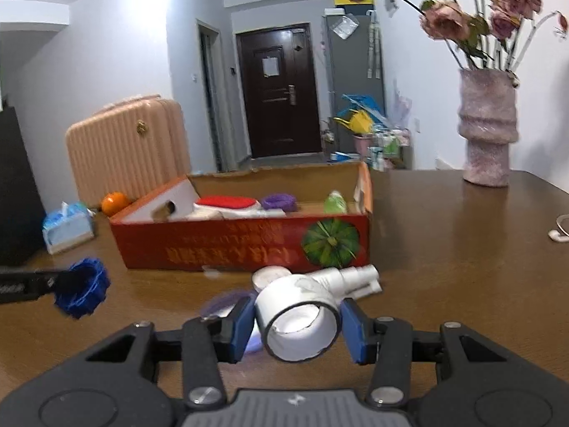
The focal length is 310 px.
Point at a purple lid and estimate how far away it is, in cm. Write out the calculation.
Pixel: (279, 202)
Edge pixels: (260, 202), (296, 202)
Apparent span = 296 - 260 = 36 px
Physical span ≈ 5.8 cm
Distance from the camera = focal length × physical span / apparent span = 310 × 5.8 / 36 = 49.9 cm
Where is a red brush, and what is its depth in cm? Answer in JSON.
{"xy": [226, 202], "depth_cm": 49.6}
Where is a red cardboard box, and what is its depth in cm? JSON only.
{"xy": [247, 249], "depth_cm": 33.4}
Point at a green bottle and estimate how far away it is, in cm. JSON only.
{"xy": [335, 204], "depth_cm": 44.0}
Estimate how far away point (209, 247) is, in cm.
34.0
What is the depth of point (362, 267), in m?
0.294
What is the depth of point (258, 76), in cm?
446.8
